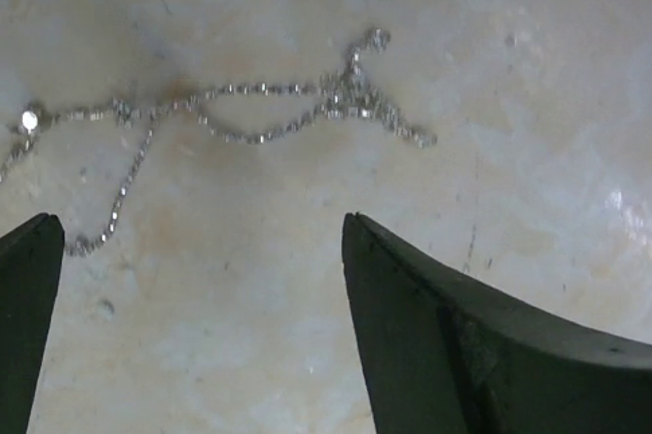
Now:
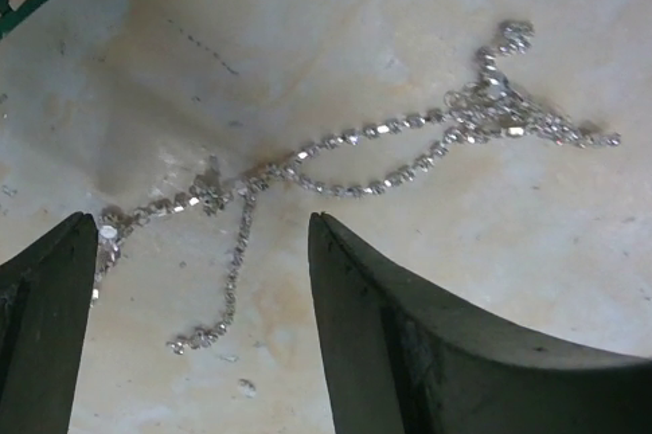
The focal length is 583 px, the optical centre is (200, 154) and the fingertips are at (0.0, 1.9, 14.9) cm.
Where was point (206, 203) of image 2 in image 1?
[119, 119]
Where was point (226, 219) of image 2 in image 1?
[131, 138]
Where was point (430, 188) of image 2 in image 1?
[296, 151]
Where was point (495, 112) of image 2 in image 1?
[354, 97]
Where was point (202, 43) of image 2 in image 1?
out of view
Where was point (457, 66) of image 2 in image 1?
[334, 52]
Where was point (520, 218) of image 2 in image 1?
[359, 195]
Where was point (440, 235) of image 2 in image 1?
[297, 195]
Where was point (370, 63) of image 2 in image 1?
[273, 32]
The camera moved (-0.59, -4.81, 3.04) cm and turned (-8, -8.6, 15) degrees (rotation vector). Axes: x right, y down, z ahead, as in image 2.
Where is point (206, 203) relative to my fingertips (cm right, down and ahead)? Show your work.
Match in image 1: (119, 119)
Lens distortion: small
Without the rotation = (119, 119) rotated by (8, 8.6, -15) degrees = (189, 49)
Parallax in y = 49 - 203 = -154 px
Pixels from centre = 49 - 154 = -105 px
Depth = (focal length * move down - pixels from centre * move ahead) / parallax = (583 * (-4.81) - (-105) * 3.04) / (-154) = (-2804.23 - (-319.2)) / (-154) = -2485.03 / (-154) = 16.1 cm
Right of the camera = (x - centre x) * depth / focal length = (206 - 200) * 16.1 / 583 = 0.2 cm
Down from the camera = (y - centre y) * depth / focal length = (203 - 154) * 16.1 / 583 = 1.4 cm
Offset = (right, down, depth) - fingertips = (0.2, 1.4, 16.1) - (0.0, 1.9, 14.9) = (0.2, -0.5, 1.2) cm
Would the fingertips close on that exact spot? maybe
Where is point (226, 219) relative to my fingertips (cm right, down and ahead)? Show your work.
Match in image 1: (131, 138)
Lens distortion: small
Without the rotation = (131, 138) rotated by (8, 8.6, -15) degrees = (205, 64)
Parallax in y = 64 - 219 = -155 px
Pixels from centre = 64 - 154 = -90 px
Depth = (focal length * move down - pixels from centre * move ahead) / parallax = (583 * (-4.81) - (-90) * 3.04) / (-155) = (-2804.23 - (-273.6)) / (-155) = -2530.63 / (-155) = 16.3 cm
Right of the camera = (x - centre x) * depth / focal length = (226 - 200) * 16.3 / 583 = 0.7 cm
Down from the camera = (y - centre y) * depth / focal length = (219 - 154) * 16.3 / 583 = 1.8 cm
Offset = (right, down, depth) - fingertips = (0.7, 1.8, 16.3) - (0.0, 1.9, 14.9) = (0.7, -0.1, 1.4) cm
Would the fingertips close on that exact spot? maybe
